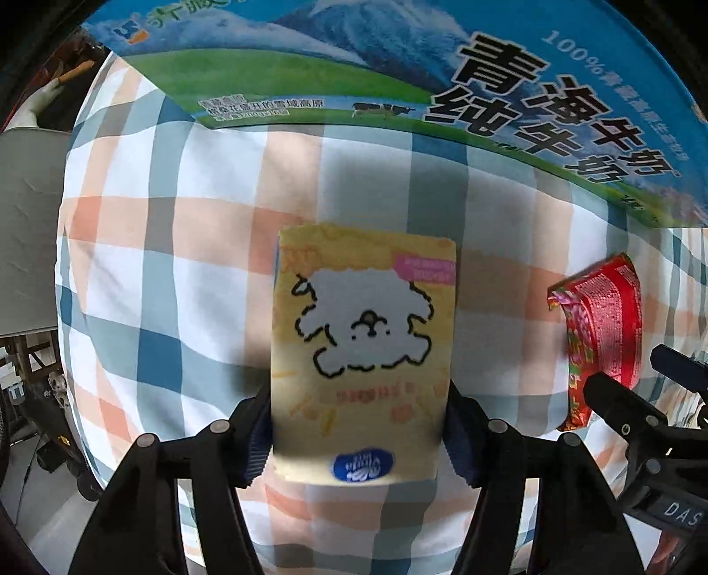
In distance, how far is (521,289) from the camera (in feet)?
0.383

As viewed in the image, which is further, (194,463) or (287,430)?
(287,430)

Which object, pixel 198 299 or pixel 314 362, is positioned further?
pixel 198 299

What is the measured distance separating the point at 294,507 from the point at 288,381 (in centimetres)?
10.7

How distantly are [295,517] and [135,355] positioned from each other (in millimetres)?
137

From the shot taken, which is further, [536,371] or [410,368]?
[536,371]

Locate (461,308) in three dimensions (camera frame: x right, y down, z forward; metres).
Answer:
(0.049, 0.004, 0.117)

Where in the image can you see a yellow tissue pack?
[363, 349]

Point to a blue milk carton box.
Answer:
[508,89]

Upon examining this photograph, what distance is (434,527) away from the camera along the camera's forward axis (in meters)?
0.127

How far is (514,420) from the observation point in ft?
0.398

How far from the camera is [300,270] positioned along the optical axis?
0.301ft

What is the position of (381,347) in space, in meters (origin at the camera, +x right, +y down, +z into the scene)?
(0.010, 0.016, 0.091)

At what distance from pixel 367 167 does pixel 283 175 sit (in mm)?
37

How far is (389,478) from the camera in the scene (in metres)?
0.087

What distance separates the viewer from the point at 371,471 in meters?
0.087

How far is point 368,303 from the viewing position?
92 millimetres

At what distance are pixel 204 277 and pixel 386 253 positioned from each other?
84mm

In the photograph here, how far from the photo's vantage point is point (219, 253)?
0.113 m
